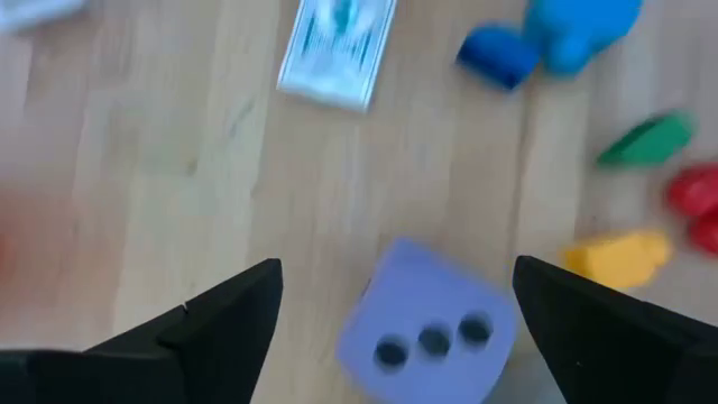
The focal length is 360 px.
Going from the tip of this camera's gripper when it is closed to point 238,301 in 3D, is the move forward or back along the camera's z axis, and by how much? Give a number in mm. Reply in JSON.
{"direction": "back", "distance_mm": 31}

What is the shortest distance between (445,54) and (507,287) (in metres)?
0.177

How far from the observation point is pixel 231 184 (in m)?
0.268

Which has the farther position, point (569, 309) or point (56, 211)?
point (56, 211)

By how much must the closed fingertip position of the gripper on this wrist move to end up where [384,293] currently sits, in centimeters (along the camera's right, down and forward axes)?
(0.1, 2.5, 7.5)

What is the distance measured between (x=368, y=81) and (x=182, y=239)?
17.7 centimetres

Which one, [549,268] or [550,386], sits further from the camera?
[550,386]

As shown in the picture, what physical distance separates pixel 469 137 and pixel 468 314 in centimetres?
13.7

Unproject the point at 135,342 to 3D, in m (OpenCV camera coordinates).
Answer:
(-0.037, 0.023, 0.059)

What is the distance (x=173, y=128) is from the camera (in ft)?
0.891

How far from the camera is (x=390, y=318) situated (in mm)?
182

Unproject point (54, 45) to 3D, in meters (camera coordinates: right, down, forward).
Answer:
(-0.237, -0.124, 0.277)

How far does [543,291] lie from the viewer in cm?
9.1

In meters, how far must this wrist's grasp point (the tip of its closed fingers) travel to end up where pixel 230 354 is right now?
0.052

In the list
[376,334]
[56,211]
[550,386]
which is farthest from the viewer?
[56,211]

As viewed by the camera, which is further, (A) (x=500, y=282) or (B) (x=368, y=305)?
(A) (x=500, y=282)

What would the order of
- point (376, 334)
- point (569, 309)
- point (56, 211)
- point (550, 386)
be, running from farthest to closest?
1. point (56, 211)
2. point (550, 386)
3. point (376, 334)
4. point (569, 309)

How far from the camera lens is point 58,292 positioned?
267 mm

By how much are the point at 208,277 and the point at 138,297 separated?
0.054 meters

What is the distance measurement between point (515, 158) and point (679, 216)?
123mm

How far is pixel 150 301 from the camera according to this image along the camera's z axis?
0.869ft

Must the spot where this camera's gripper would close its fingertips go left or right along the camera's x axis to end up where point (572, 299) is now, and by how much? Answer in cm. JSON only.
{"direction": "right", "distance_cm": 3.7}

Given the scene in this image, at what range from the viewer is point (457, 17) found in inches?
10.65

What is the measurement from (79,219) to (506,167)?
1.049ft

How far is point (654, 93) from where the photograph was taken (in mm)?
263

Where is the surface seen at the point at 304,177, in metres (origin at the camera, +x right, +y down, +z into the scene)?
(-0.042, -0.020, 0.267)

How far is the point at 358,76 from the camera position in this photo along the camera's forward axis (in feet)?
0.822
